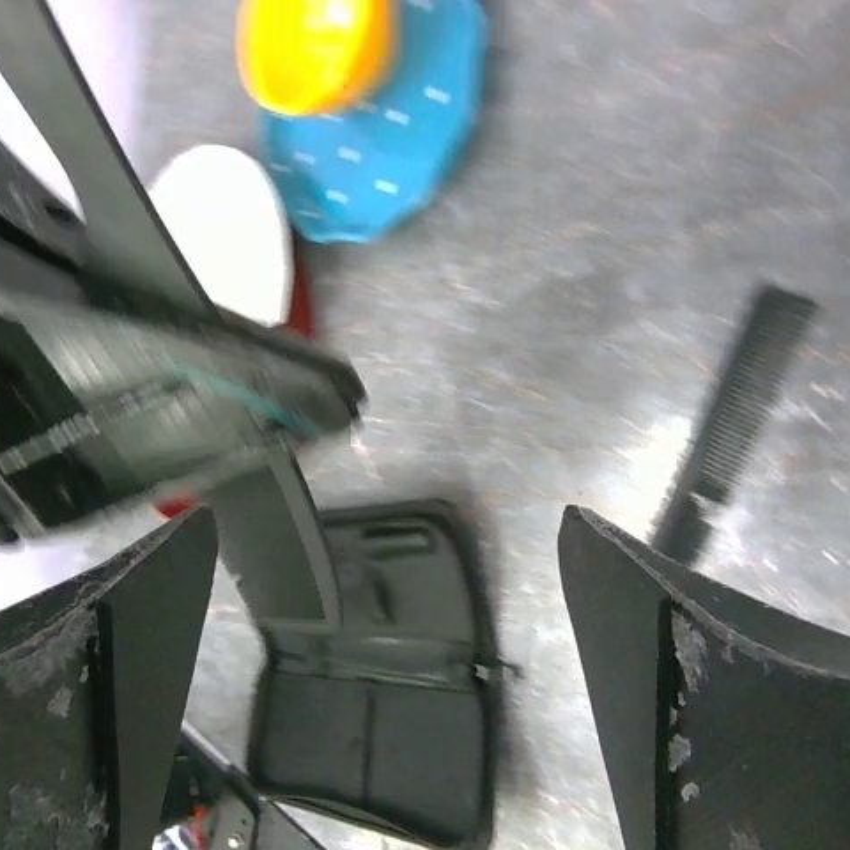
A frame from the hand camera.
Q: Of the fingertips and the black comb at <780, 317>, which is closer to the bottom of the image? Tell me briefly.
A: The fingertips are closer to the bottom edge than the black comb at <780, 317>.
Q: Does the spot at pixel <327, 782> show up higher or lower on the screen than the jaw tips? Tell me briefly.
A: The spot at pixel <327, 782> is lower in the image.
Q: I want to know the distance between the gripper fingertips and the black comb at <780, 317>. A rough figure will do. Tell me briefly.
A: Something like 26 cm.
